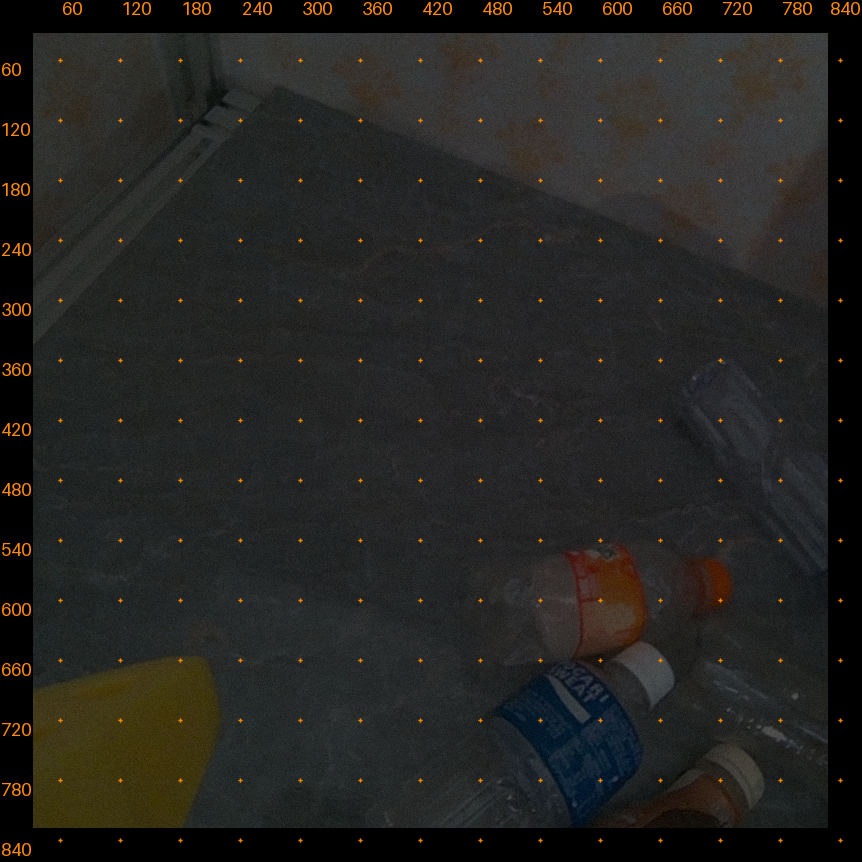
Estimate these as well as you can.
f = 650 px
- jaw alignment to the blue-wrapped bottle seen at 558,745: 1.2 centimeters to the right / 17.8 centimeters down
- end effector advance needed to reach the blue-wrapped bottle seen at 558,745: 12.9 centimeters
